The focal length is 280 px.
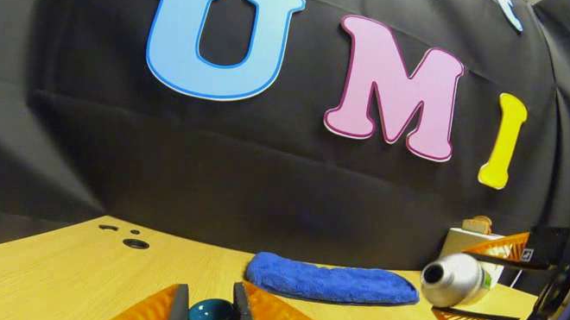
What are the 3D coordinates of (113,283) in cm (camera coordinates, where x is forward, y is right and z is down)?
(28.6, -22.0, 19.6)

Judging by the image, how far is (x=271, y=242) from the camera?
60.3cm

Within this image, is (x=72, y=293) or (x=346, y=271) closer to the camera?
(x=72, y=293)

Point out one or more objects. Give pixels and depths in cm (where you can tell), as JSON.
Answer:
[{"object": "wooden table", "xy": [5, 291], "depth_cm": 14.4}, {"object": "bottle", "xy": [450, 280]}, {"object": "blue cloth", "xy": [329, 280], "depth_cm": 46.1}, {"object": "dark teal teacup lid", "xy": [211, 319], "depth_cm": 10.2}]

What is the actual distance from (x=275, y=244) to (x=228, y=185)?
0.191 meters

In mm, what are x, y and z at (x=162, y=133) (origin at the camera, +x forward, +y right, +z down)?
(535, -254, -65)

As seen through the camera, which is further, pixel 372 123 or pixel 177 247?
pixel 372 123

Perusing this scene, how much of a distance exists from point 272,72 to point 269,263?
436mm

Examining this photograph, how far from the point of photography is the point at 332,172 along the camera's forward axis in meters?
0.589

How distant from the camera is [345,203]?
1.978 ft

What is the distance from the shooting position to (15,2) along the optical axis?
0.308 meters

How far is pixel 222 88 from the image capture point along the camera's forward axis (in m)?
0.528

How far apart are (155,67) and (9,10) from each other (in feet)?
1.467

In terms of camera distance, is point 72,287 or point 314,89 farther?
point 314,89

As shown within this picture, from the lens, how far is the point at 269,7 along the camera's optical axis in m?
0.533

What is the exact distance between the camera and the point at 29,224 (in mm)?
441

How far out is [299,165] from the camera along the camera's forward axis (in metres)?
0.579

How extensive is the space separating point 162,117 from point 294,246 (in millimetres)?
436
